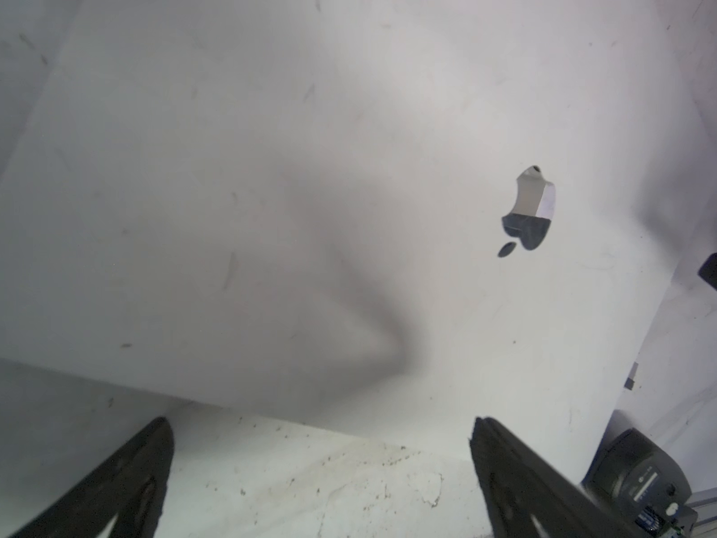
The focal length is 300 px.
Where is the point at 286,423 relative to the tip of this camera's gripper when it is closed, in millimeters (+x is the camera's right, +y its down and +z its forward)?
(-17, 5, 17)

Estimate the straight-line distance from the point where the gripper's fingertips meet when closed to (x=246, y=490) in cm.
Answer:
4.6

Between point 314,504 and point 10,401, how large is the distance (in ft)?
0.360

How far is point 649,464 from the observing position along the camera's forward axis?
8.92 inches

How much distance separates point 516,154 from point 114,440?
0.542ft

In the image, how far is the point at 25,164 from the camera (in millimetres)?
63

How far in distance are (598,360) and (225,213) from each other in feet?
0.723

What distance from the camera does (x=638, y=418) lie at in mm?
277

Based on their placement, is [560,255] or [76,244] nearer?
[76,244]

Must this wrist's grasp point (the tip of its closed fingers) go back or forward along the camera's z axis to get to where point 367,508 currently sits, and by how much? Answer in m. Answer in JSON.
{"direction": "forward", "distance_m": 0.048}

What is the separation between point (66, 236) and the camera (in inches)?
2.69

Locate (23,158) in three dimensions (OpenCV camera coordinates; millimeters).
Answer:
(-78, -24, 62)

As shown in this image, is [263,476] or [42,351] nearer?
[42,351]

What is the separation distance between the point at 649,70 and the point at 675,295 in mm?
187

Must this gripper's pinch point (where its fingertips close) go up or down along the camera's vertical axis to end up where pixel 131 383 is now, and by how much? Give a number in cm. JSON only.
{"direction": "up", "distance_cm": 1.7}

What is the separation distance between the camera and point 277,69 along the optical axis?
80 millimetres

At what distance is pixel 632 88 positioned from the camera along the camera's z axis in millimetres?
149

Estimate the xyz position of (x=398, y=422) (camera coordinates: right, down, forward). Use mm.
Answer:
(16, 62, 133)

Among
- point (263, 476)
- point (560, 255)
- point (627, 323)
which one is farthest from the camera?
point (627, 323)

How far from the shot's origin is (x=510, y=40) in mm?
108

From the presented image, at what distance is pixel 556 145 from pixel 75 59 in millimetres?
162

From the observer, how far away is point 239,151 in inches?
3.19

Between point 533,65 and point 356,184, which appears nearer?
point 356,184

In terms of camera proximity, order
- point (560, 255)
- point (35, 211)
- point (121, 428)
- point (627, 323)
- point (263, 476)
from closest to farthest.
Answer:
point (35, 211) < point (121, 428) < point (263, 476) < point (560, 255) < point (627, 323)

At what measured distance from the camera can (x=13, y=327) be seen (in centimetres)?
6.7

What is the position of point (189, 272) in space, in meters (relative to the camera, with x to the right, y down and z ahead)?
(-0.049, 0.001, 0.083)

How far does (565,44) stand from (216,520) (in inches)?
8.30
